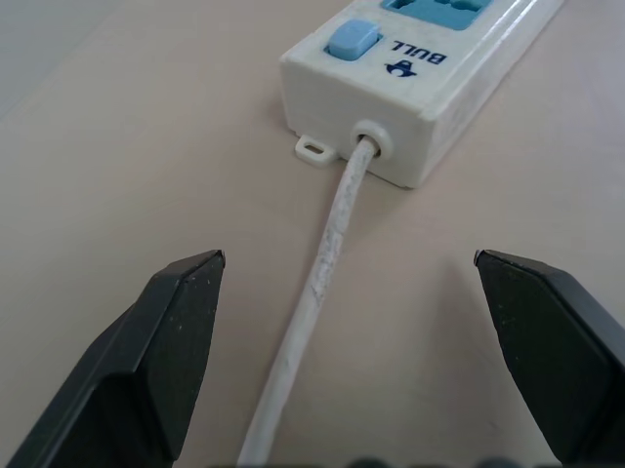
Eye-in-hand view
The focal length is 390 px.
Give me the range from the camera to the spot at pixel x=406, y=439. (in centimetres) 8.7 cm.
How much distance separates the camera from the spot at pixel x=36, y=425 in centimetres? 5.3 cm.
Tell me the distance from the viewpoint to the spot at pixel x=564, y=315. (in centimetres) 6.6 cm.
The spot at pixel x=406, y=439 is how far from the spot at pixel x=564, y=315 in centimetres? 4.5 cm.
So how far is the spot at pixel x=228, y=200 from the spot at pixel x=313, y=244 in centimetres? 3.3 cm.
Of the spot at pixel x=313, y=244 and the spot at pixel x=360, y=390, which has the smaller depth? The spot at pixel x=360, y=390.
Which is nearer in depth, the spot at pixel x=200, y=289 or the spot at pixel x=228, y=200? The spot at pixel x=200, y=289.
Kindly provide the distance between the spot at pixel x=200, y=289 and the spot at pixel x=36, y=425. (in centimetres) 3.7 cm.
